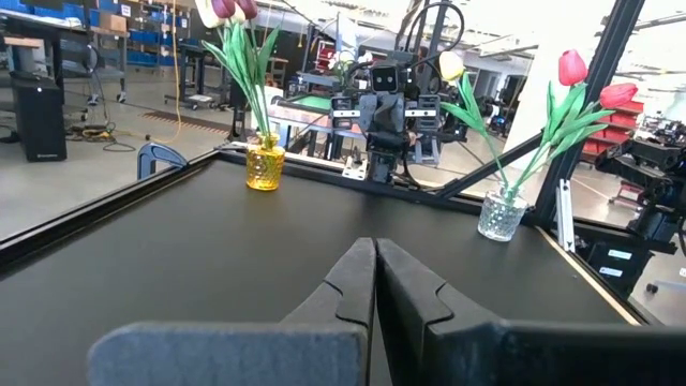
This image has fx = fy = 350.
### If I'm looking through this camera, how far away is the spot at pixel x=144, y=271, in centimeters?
36.9 cm

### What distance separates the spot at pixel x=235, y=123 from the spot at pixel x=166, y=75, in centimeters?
178.5 cm

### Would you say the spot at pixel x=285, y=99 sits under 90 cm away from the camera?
no

